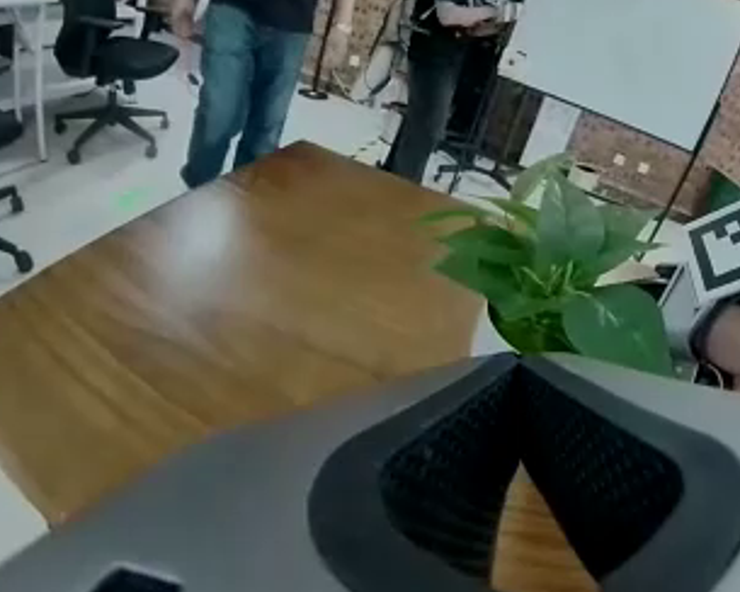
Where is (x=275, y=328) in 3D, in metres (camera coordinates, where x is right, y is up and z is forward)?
(-0.089, -0.032, 0.382)

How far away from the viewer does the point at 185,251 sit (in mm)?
428

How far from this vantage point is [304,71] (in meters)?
3.380

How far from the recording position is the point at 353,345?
1.252 ft

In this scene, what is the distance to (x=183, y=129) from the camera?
7.977 feet

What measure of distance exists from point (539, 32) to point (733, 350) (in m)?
1.802

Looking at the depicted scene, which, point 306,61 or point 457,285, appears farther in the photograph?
point 306,61

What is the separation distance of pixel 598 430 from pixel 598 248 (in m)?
0.202

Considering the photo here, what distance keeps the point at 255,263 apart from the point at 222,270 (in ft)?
0.123

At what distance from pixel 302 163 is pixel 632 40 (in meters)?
1.684

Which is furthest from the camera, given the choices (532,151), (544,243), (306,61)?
(306,61)

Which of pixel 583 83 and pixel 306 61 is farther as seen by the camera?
pixel 306 61

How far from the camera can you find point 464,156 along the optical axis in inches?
93.74

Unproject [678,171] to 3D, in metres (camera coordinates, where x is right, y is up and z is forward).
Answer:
(2.748, 0.984, 2.396)

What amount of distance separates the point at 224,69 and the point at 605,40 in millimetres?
1641

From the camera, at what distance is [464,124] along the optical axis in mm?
2527

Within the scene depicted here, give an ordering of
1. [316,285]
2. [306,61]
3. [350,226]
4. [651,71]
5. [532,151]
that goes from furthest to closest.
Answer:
[306,61]
[532,151]
[651,71]
[350,226]
[316,285]

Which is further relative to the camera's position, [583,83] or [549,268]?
[583,83]

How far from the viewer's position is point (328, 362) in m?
0.365

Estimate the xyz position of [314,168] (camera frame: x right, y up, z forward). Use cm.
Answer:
(-10.0, 20.2, 60.8)

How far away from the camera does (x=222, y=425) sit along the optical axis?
31.1 centimetres

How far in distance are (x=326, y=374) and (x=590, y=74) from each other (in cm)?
179.4

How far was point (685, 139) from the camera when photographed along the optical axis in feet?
4.134
